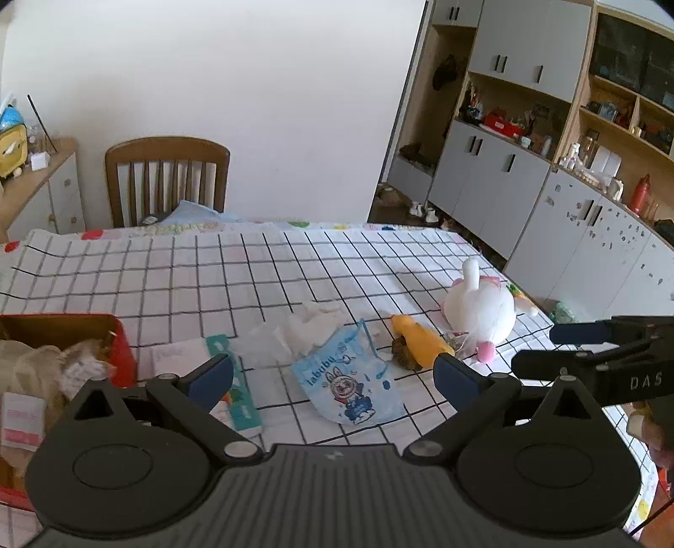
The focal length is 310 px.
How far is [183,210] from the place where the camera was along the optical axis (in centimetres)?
93.1

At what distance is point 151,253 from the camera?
16.64 inches

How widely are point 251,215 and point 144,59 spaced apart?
774mm

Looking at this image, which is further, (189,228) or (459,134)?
(459,134)

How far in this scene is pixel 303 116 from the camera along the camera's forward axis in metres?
1.094

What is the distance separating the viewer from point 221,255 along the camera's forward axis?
45.8 centimetres

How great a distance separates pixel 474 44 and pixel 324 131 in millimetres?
1919

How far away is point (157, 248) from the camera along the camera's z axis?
17.13 inches

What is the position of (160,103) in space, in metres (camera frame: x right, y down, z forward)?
(-0.588, -0.604, 0.829)

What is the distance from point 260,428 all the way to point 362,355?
0.133m

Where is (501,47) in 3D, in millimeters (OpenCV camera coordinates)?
(1280, -1784, 1650)

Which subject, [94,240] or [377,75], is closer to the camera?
[94,240]

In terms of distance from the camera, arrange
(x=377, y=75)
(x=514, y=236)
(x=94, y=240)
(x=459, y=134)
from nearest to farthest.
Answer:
(x=94, y=240), (x=377, y=75), (x=514, y=236), (x=459, y=134)

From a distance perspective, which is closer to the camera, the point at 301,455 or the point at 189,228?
the point at 301,455

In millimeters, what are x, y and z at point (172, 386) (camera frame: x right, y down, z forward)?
(-48, 31, 82)

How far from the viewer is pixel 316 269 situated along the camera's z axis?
48.3cm

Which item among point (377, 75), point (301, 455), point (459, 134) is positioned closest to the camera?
point (301, 455)

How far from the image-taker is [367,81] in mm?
1097

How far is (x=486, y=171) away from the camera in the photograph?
210.2cm

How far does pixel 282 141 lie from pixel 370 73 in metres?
0.462

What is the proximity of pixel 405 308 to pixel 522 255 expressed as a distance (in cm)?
194.6

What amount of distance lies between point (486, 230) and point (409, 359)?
220.7cm

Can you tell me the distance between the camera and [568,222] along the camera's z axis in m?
1.587
